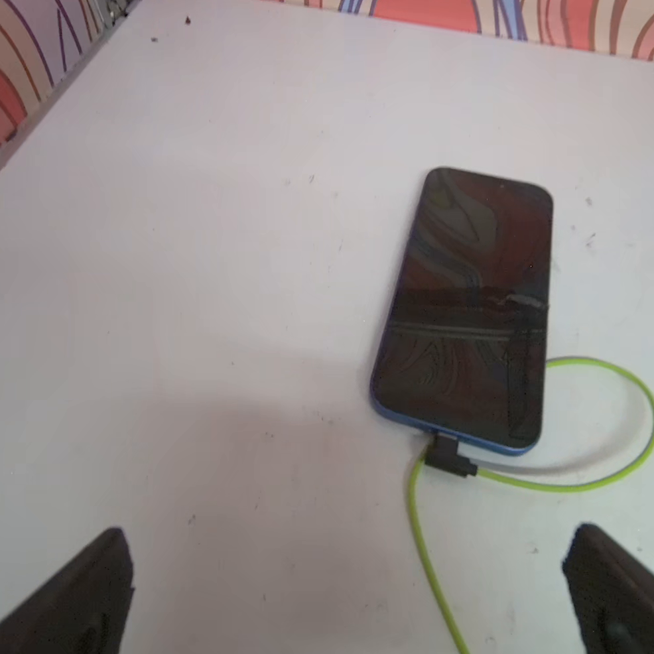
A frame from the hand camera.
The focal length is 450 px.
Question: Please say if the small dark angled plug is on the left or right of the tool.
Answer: Right.

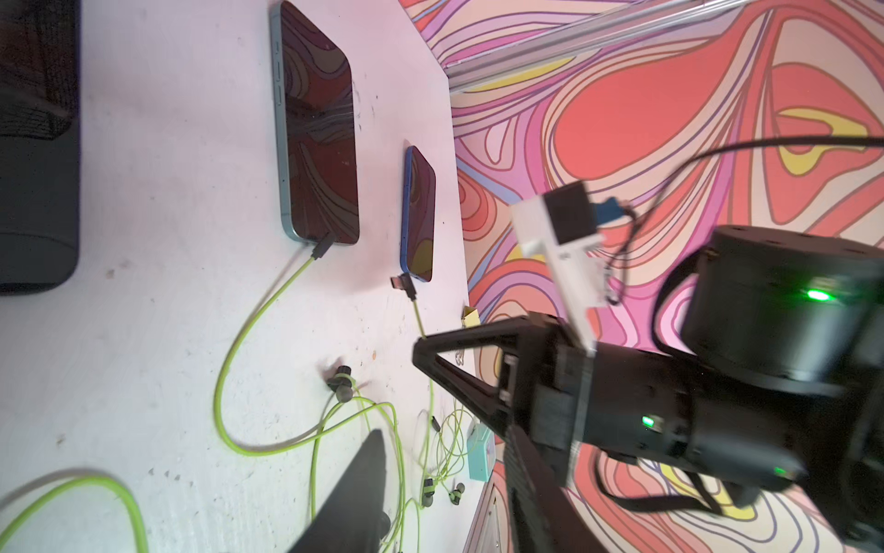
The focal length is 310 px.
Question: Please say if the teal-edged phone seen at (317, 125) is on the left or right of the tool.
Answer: Left.

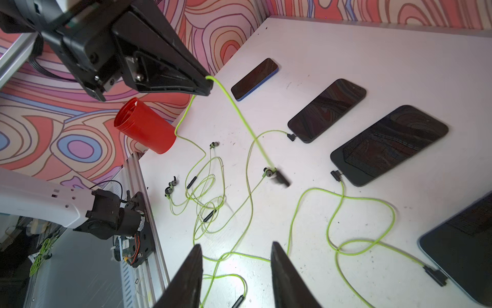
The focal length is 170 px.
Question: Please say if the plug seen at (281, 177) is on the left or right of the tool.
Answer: Right.

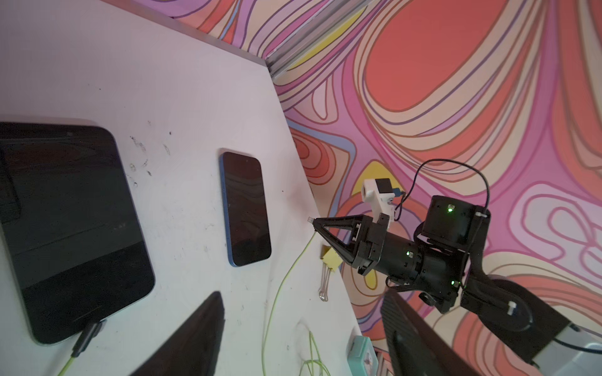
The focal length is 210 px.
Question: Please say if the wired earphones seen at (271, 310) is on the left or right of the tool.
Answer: Left.

